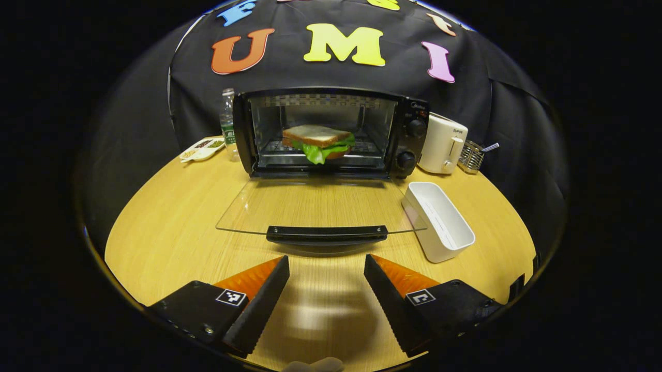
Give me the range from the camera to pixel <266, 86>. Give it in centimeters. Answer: Roughly 49.9 cm.
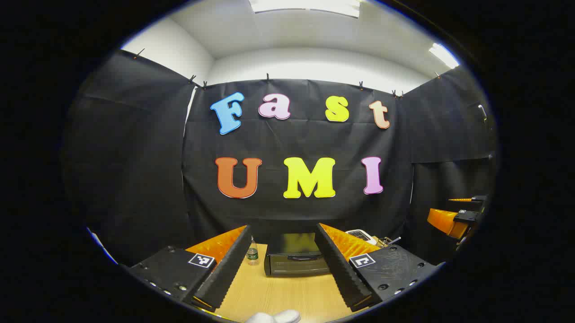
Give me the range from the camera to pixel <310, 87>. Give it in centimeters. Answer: Roughly 95.0 cm.
